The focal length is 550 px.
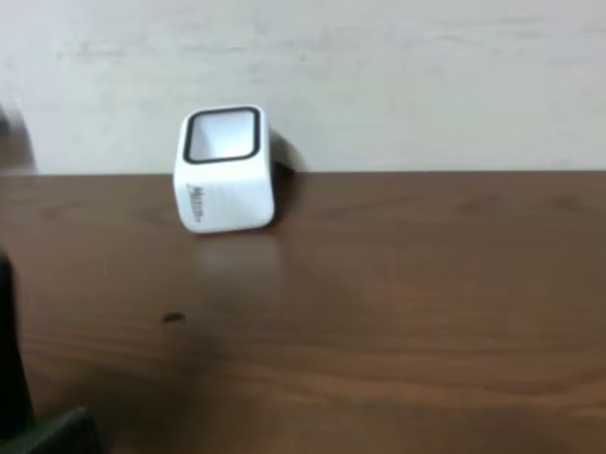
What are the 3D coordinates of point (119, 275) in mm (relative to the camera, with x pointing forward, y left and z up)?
(486, 154, -42)

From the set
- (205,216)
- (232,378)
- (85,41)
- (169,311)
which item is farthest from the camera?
(85,41)

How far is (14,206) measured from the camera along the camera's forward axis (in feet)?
2.135

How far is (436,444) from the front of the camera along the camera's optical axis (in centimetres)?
28.3

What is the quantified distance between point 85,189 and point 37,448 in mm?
632

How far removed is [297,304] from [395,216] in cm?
15.6

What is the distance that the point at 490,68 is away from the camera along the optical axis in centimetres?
53.3

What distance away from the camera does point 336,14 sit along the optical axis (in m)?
0.549

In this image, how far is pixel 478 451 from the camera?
275mm

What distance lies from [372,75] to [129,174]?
1.057ft

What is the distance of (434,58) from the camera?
1.781 ft

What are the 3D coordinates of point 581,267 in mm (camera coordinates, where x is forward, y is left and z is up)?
(406, -219, -31)

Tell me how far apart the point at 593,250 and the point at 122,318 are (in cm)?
37.6

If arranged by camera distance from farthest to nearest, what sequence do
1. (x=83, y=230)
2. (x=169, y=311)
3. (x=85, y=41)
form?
1. (x=85, y=41)
2. (x=83, y=230)
3. (x=169, y=311)

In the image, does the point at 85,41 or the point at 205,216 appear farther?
the point at 85,41

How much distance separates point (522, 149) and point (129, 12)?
435 millimetres

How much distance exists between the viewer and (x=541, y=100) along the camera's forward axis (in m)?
0.534

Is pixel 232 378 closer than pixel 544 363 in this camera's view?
No

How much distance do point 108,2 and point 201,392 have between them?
0.444 m

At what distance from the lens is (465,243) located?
0.460m

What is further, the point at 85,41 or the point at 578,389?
the point at 85,41

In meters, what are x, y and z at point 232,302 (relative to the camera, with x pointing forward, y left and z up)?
(0.429, 0.053, -0.059)

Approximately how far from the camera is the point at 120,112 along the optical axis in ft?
2.176
